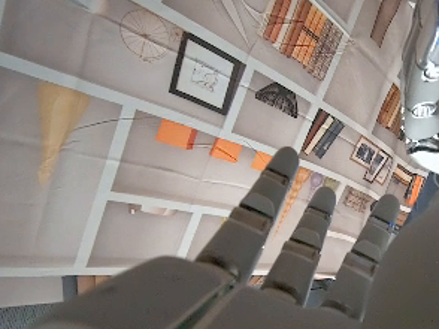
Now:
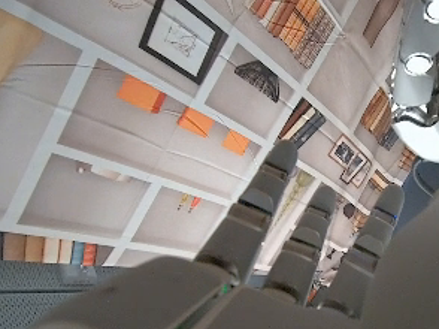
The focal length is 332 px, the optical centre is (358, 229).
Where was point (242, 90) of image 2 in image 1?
[264, 113]
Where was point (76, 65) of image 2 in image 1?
[119, 119]
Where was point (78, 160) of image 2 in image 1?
[129, 203]
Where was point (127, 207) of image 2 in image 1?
[175, 237]
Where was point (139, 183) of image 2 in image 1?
[183, 214]
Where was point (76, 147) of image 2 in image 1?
[127, 191]
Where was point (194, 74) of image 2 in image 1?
[220, 106]
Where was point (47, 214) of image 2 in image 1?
[109, 255]
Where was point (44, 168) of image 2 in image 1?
[102, 214]
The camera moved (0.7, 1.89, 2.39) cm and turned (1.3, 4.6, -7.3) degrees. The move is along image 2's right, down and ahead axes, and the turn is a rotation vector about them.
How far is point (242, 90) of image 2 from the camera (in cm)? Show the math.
Match in image 1: (264, 113)
Lens distortion: small, but non-square pixels can throw off triangulation
Estimated depth ≈ 66.6 cm
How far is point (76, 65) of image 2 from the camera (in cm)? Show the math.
Match in image 1: (119, 119)
Lens distortion: small, but non-square pixels can throw off triangulation
Estimated depth ≈ 48.7 cm
